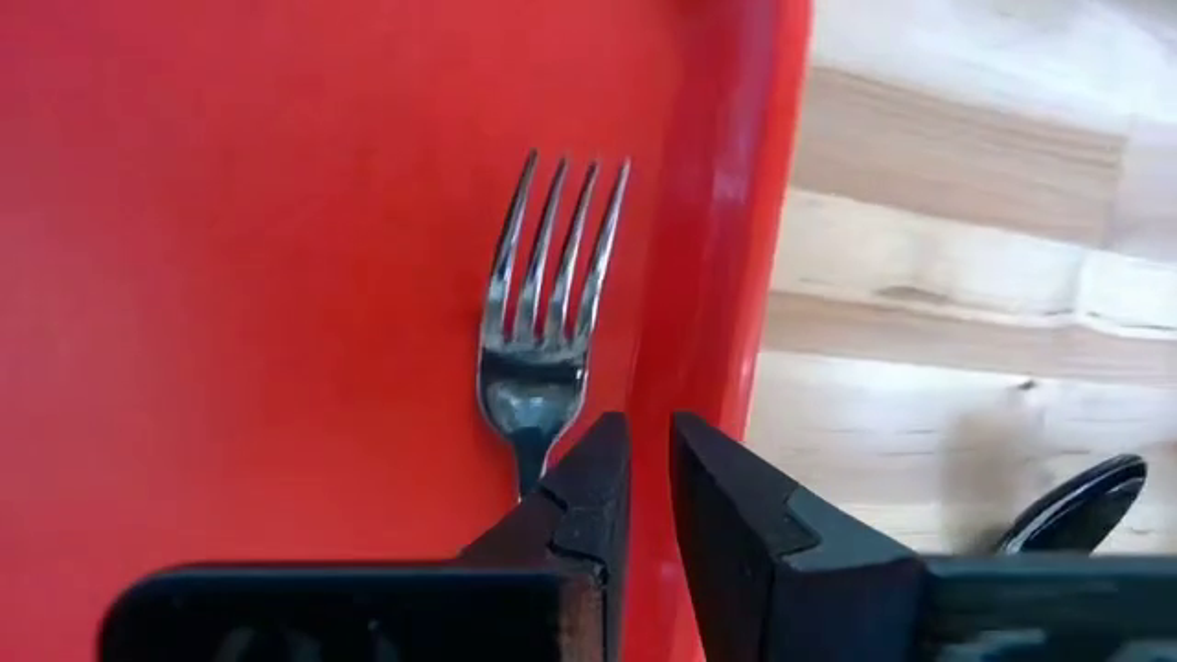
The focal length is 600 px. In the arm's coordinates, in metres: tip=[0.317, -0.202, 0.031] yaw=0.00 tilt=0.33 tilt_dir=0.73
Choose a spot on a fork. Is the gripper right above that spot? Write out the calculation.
Fork: at (534, 355)
Where the gripper would land: (605, 388)
Offset right in the picture ≈ -0.018 m
Offset up in the picture ≈ 0.010 m
Picture right, in the arm's axes = (cos(yaw), sin(yaw)) = (cos(0.00), sin(0.00)) = (1.000, 0.000)
Picture up, in the arm's axes = (-sin(yaw), cos(yaw)) = (0.000, 1.000)
Move = offset right × picture right + offset up × picture up = -0.018 × (1.000, 0.000) + 0.010 × (0.000, 1.000) = (-0.018, 0.010) m
Target = tip + move = (0.317, -0.202) + (-0.018, 0.010) = (0.299, -0.192) m
Length of the move = √((-0.018)² + 0.010²) = 0.021 m
Lined up (within 0.02 m)? 0.021 ≥ 0.02, so no
